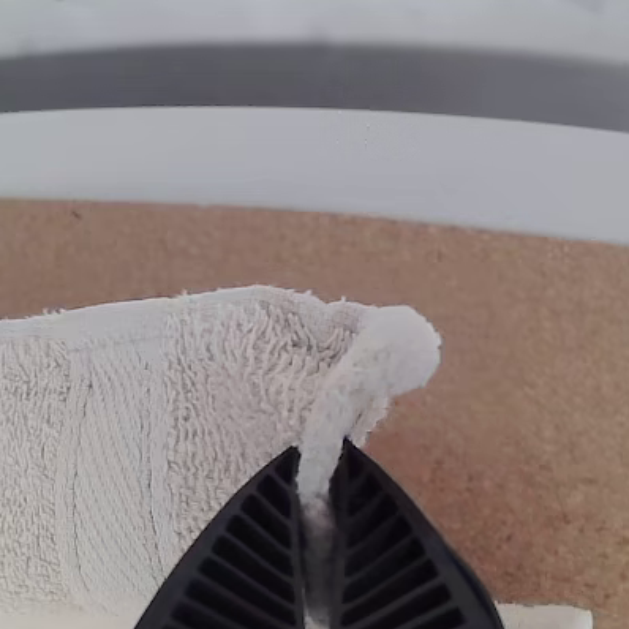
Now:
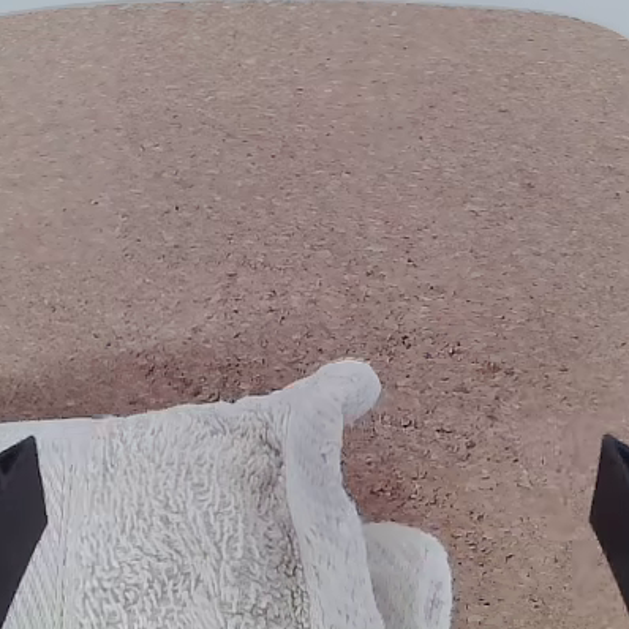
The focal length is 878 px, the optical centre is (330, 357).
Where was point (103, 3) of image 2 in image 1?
[322, 209]
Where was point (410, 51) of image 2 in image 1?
[577, 284]
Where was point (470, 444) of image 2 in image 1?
[607, 596]
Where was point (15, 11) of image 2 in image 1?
[240, 202]
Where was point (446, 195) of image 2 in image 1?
[601, 408]
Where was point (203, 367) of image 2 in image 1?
hidden
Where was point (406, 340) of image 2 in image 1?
[568, 519]
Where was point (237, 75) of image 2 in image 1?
[443, 294]
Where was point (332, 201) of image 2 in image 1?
[517, 408]
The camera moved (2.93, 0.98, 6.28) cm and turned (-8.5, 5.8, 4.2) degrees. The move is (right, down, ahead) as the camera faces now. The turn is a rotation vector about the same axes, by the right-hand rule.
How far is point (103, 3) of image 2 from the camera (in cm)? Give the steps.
Match in image 1: (322, 209)
Lens distortion: too large to triangulate
Estimated depth ~ 23.6 cm
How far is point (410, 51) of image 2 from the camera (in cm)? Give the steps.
Match in image 1: (577, 284)
Lens distortion: too large to triangulate
Estimated depth ~ 21.7 cm
